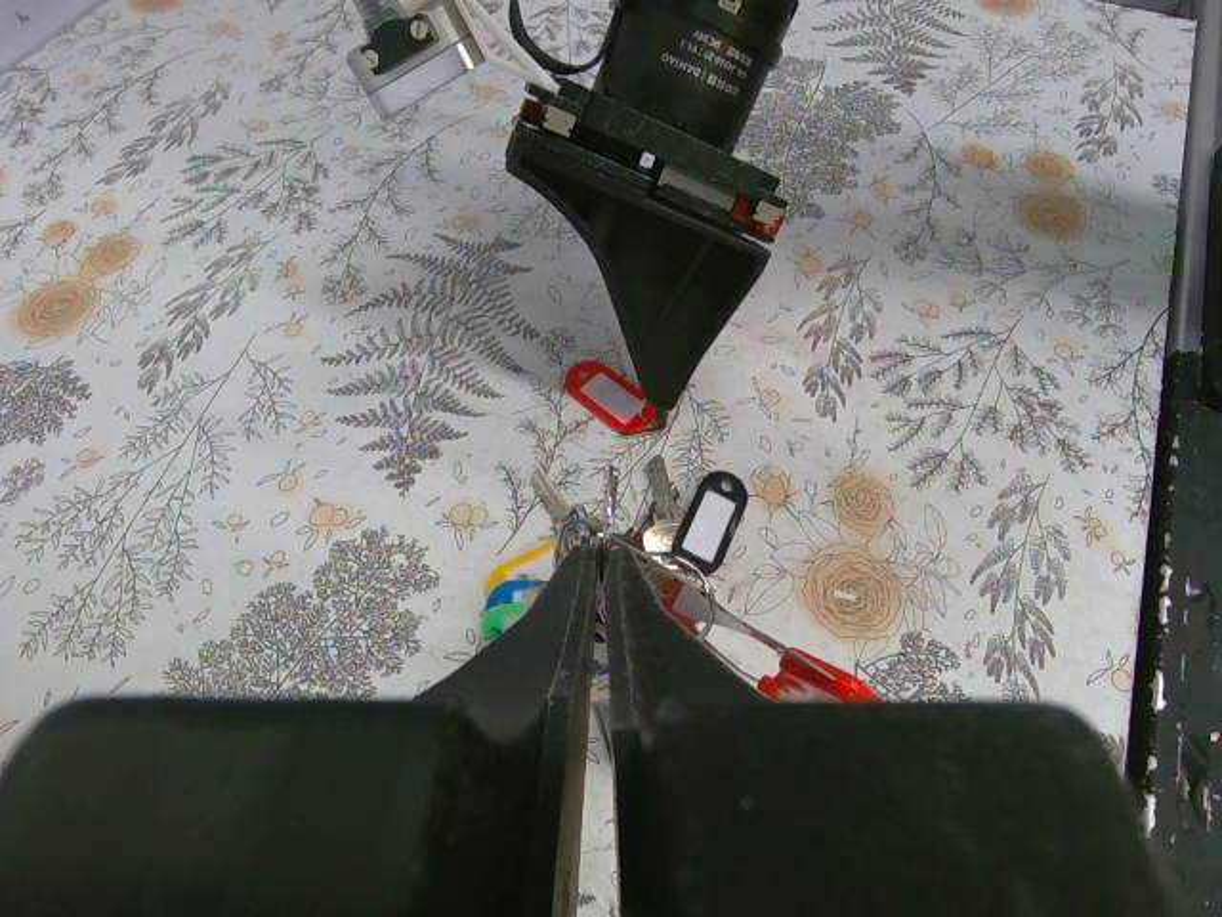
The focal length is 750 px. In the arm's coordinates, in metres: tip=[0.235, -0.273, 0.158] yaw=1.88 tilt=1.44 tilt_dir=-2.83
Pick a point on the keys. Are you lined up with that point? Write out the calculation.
Keys: at (661, 497)
Spot straight below the gripper: (604, 732)
Error right in the image ~ 0.023 m
Error up in the image ~ 0.095 m
Image right, in the arm's axes = (cos(yaw), sin(yaw)) = (cos(1.88), sin(1.88)) = (-0.304, 0.953)
Image up, in the arm's axes = (-sin(yaw), cos(yaw)) = (-0.953, -0.304)
Move = error right * image right + error up * image up = 0.023 * (-0.304, 0.953) + 0.095 * (-0.953, -0.304) = (-0.098, -0.007) m
Goal = tip + move = (0.235, -0.273) + (-0.098, -0.007) = (0.137, -0.280) m
Length of the move = sqrt((-0.098)**2 + (-0.007)**2) = 0.098 m
Lined up (within 0.02 m)? 0.098 >= 0.02, so no
